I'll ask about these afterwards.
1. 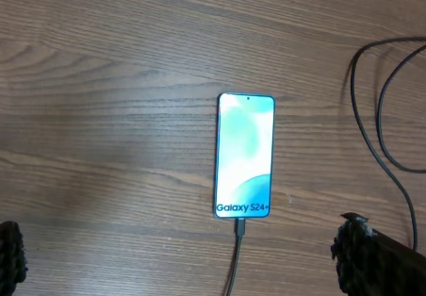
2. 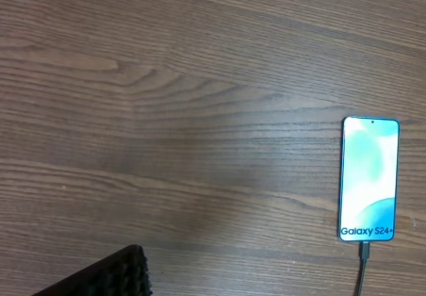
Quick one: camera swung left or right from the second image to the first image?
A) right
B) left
A
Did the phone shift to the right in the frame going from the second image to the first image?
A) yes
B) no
B
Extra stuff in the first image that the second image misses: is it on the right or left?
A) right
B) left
A
